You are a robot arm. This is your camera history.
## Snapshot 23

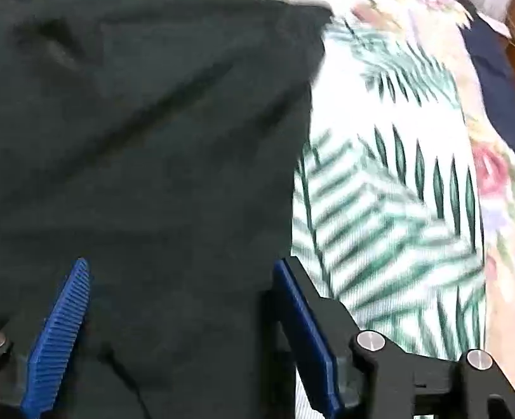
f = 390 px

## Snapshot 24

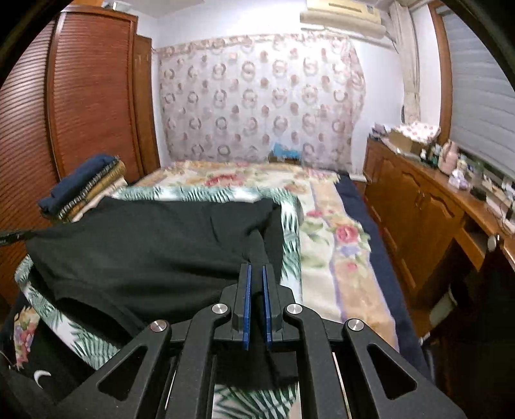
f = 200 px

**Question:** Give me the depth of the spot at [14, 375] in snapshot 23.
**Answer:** I'd estimate 0.062 meters.

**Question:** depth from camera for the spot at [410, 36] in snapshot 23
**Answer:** 0.930 meters.

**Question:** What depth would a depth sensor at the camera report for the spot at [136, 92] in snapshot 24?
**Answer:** The camera is 1.106 meters from the spot at [136, 92] in snapshot 24.

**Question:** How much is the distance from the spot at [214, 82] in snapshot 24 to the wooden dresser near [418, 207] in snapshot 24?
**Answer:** Straight line: 2.258 meters.

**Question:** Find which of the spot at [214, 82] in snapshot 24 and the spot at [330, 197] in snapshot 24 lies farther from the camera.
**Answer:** The spot at [214, 82] in snapshot 24 is farther.

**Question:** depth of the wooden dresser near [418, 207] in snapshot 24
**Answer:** Somewhere near 1.021 meters.

